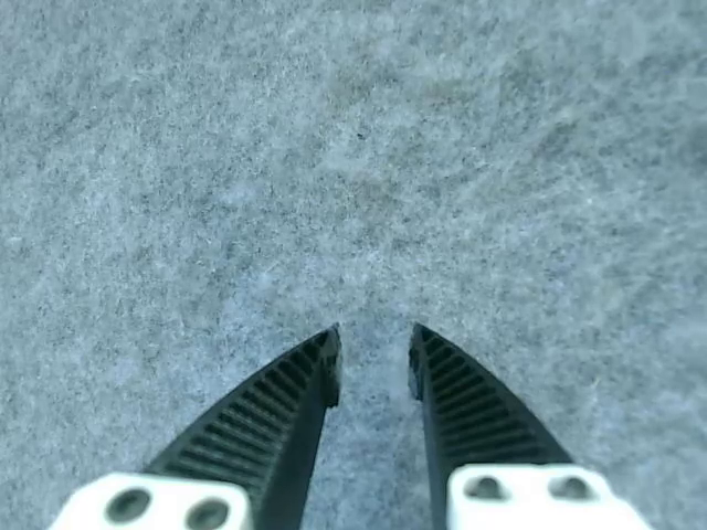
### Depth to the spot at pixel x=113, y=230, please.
15.9 cm

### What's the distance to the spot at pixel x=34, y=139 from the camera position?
17.0 cm

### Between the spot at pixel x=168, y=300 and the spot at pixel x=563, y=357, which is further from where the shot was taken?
the spot at pixel x=168, y=300

